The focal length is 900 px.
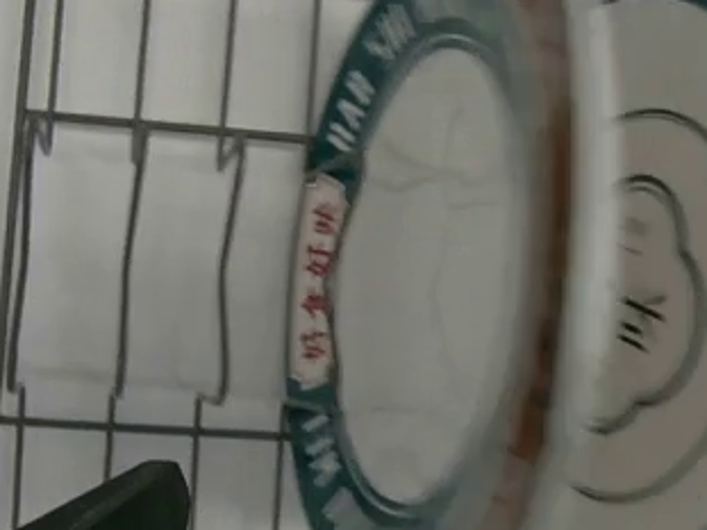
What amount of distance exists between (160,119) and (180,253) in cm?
5.2

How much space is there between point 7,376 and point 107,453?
1.86 inches

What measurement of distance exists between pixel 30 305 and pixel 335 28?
0.158m

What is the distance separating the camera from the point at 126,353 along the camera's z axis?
352 millimetres

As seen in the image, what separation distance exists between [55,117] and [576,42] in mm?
249

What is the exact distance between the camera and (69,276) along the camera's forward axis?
1.166ft

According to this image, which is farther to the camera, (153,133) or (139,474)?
(153,133)

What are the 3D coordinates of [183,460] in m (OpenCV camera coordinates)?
(-0.065, 0.076, 0.347)

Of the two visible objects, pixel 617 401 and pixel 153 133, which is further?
pixel 153 133

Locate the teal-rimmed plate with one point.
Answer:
[396,328]

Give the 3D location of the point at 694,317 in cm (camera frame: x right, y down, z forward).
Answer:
(8.8, 1.3, 22.4)

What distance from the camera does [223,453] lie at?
0.348 m

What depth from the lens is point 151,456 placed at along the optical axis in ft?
1.139

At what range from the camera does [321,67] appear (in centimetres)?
36.4

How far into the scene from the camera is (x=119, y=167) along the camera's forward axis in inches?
14.20

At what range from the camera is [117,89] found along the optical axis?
14.33 inches

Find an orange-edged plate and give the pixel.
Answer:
(544, 80)

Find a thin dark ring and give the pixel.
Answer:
(701,326)

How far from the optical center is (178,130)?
359 millimetres

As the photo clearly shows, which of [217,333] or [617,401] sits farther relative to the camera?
[217,333]
